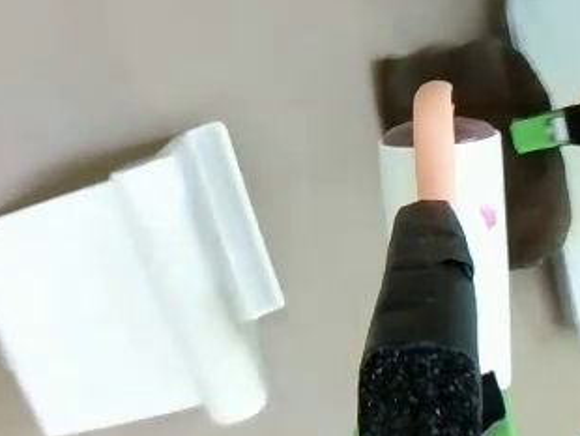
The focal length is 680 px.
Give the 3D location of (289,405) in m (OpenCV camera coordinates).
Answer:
(-0.002, 0.111, 0.394)

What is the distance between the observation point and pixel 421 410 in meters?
0.095

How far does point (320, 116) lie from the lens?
41.4 centimetres

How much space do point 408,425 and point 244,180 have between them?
291 mm

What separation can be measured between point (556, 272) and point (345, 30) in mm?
312

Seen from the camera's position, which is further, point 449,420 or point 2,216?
point 2,216

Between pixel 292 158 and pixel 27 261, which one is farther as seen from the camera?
pixel 292 158

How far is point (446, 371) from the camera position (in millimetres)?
95

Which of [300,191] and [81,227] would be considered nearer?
[81,227]

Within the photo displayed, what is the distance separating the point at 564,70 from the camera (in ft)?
2.016

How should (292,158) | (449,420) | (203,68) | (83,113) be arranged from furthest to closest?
(292,158)
(203,68)
(83,113)
(449,420)

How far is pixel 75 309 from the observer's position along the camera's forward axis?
0.276 meters

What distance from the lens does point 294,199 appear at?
1.309 ft

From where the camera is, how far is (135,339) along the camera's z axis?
0.906 ft

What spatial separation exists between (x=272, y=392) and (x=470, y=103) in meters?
0.241

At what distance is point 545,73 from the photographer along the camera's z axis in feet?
1.924

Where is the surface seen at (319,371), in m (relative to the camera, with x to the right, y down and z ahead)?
(0.017, 0.094, 0.410)

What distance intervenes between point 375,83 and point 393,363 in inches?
14.44

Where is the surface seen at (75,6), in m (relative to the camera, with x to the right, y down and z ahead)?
(-0.107, -0.102, 0.312)

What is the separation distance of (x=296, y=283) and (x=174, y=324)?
0.146m

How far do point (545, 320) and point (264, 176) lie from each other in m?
0.337

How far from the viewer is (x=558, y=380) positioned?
60.2cm

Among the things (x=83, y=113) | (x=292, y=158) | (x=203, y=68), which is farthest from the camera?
(x=292, y=158)
